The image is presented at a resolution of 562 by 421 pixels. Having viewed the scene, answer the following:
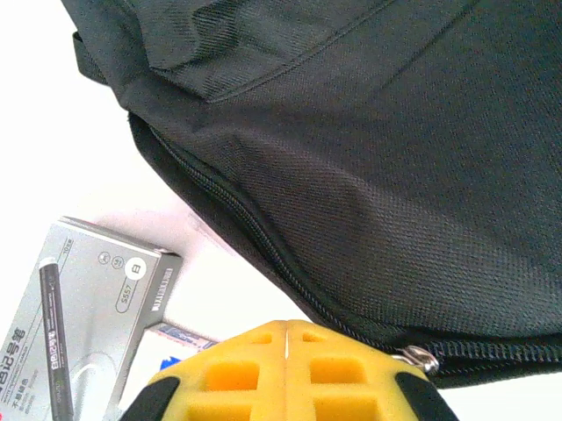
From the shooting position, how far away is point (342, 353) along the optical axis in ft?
0.237

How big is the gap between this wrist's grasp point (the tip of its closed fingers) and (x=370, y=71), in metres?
0.167

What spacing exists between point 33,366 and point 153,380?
21.8cm

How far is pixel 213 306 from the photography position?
0.244 meters

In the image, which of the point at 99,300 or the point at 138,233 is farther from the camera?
the point at 138,233

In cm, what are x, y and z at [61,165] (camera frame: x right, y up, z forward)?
(-18.4, 3.6, 28.7)

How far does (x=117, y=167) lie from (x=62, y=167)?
0.165 ft

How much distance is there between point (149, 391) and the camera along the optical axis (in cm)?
6.0

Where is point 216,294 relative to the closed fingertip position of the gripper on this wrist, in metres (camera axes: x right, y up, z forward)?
(-0.048, -0.027, 0.153)

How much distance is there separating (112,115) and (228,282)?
0.173m

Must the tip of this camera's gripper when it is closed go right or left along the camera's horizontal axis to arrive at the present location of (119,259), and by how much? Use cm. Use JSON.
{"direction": "left", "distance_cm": 10.7}

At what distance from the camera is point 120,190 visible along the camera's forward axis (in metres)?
0.274

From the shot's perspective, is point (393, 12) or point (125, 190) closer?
point (393, 12)

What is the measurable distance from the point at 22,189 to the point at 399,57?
0.309m

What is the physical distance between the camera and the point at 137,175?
0.275 m

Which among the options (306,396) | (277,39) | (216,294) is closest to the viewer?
(306,396)

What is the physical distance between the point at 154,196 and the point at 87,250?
6.4 cm

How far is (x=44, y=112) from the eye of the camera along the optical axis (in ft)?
0.983

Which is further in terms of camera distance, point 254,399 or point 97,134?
point 97,134

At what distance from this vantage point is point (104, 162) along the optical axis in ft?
0.923

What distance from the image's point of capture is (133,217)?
26.8 cm

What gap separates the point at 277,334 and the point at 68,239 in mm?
207

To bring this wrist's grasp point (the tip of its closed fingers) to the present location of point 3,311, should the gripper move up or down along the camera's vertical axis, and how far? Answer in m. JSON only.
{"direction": "down", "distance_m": 0.046}

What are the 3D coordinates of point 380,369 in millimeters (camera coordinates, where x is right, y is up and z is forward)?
(19, -31, 65)

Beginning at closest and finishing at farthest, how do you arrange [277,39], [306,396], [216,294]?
1. [306,396]
2. [277,39]
3. [216,294]

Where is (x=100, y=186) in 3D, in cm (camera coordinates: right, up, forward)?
(-14.7, 1.8, 27.7)

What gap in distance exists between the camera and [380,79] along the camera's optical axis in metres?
0.200
